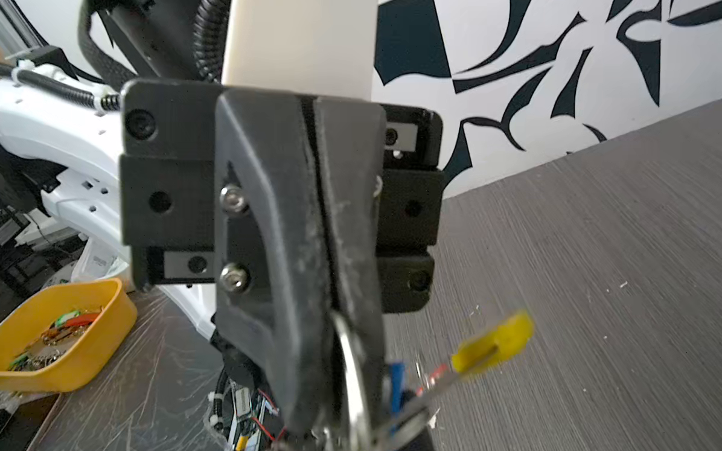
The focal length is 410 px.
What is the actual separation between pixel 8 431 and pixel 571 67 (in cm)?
96.8

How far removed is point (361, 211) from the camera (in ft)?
0.268

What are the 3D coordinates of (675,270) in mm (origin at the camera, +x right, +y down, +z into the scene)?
(337, 44, 424)

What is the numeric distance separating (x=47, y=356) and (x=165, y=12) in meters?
0.723

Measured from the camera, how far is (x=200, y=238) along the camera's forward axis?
0.433ft

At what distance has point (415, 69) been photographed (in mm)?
607

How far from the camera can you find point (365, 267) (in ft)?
0.232

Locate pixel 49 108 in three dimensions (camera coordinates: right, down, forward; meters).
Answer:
(-0.233, -0.084, 0.312)

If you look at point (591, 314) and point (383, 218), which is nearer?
point (383, 218)

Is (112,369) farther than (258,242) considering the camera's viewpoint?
Yes

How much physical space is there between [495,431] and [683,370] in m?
0.174

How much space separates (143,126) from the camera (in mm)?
113

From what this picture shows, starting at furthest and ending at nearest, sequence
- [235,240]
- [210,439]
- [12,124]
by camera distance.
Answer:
[210,439]
[12,124]
[235,240]

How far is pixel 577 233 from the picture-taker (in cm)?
50.7

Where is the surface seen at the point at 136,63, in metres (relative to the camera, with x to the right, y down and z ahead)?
(-0.102, -0.070, 0.185)

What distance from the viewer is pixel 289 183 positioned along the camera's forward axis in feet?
0.273

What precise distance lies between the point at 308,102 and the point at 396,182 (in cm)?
4.2

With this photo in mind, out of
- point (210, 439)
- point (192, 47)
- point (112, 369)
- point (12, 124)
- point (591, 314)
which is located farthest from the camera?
point (112, 369)

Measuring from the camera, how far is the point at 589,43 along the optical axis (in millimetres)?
589

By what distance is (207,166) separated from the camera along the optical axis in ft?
0.399

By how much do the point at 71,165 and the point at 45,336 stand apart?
59.1cm

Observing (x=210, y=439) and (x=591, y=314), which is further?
(x=210, y=439)

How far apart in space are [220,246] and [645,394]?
39.9cm
